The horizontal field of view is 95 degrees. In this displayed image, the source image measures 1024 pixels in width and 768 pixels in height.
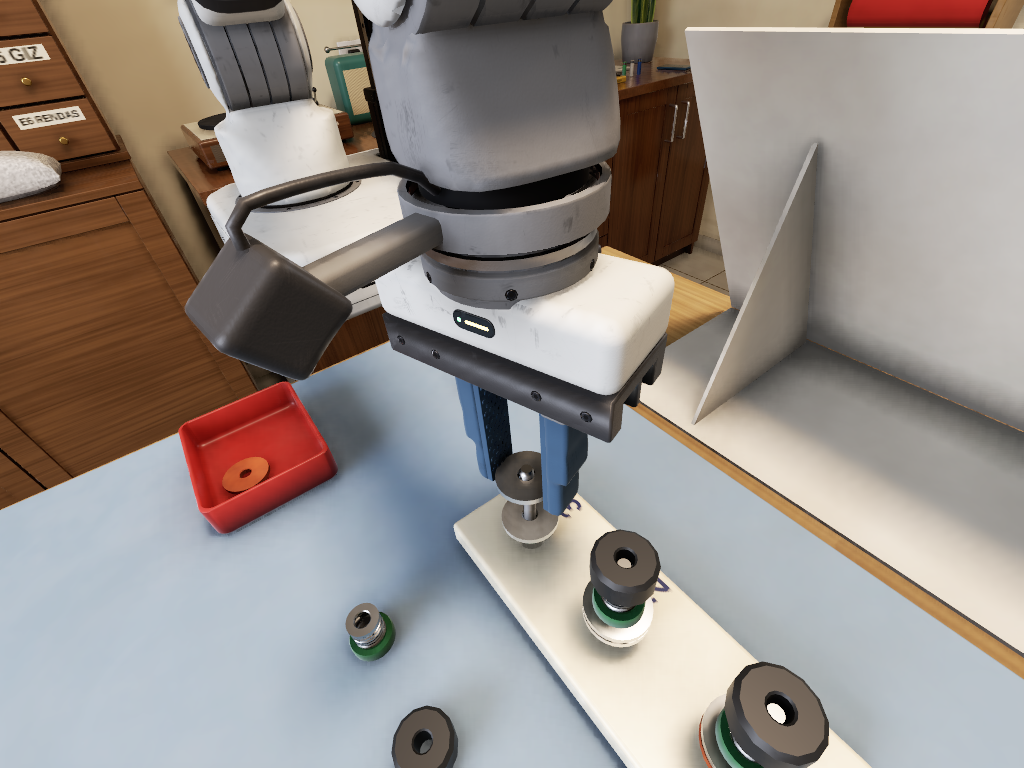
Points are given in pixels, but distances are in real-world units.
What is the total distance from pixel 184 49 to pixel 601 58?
5.427 feet

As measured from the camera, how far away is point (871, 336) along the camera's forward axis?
0.396 m

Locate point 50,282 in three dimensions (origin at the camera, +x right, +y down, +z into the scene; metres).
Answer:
(-0.967, -0.213, 0.981)

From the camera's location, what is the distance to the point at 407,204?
140mm

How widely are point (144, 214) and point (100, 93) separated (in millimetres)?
496

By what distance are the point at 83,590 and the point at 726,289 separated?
7.275 ft

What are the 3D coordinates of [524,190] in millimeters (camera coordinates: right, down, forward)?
(3, -54, 131)

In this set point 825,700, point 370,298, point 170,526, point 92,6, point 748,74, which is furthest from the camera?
point 92,6

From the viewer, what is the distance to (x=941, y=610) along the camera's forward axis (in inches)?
10.71

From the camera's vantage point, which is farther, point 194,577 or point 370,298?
point 370,298

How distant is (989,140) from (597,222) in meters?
0.227

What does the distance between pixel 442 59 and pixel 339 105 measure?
156.5cm

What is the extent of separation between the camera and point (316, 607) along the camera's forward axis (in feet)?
0.948

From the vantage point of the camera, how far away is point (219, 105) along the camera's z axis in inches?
53.36

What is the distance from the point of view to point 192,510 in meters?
0.352

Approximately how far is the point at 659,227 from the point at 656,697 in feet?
6.880

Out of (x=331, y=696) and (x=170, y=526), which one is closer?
(x=331, y=696)

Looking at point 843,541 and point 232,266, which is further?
point 843,541

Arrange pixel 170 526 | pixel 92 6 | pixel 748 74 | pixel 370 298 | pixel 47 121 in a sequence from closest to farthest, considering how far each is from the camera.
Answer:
pixel 748 74 → pixel 170 526 → pixel 370 298 → pixel 47 121 → pixel 92 6

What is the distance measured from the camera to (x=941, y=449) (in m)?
0.355

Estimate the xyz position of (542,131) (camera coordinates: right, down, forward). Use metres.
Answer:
(0.008, -0.067, 0.124)

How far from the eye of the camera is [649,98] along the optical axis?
165.6 centimetres

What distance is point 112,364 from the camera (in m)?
1.120
